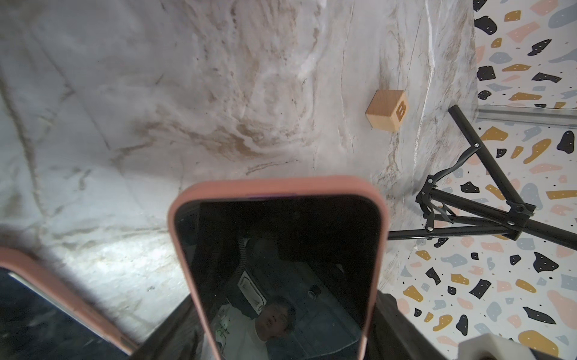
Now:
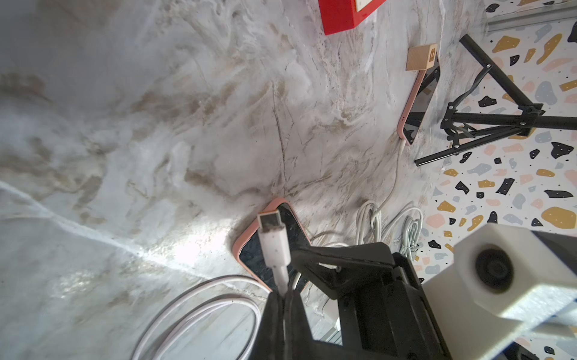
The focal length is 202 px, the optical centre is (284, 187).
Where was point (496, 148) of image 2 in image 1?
[474, 241]
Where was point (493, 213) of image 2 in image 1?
[464, 317]
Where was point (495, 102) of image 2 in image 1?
[478, 190]
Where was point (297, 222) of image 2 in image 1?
[65, 310]
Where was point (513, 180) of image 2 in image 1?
[489, 284]
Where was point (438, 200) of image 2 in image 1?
[405, 282]
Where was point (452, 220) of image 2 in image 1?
[417, 311]
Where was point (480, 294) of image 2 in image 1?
out of view
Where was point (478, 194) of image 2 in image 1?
[449, 289]
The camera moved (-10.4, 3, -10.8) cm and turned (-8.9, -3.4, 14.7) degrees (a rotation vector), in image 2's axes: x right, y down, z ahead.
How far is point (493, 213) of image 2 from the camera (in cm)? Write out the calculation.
Match in image 1: (464, 317)
Lens distortion: small, but non-square pixels can throw off triangulation
Depth ≈ 67.5 cm
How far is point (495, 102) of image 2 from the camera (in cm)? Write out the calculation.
Match in image 1: (478, 190)
Lens distortion: small
Corrected for the turn = (478, 190) rotated by (8.9, 3.4, -14.7) degrees = (498, 102)
Disparity in x = 498 - 495 = 3 px, too small to triangulate
Depth ≈ 64.2 cm
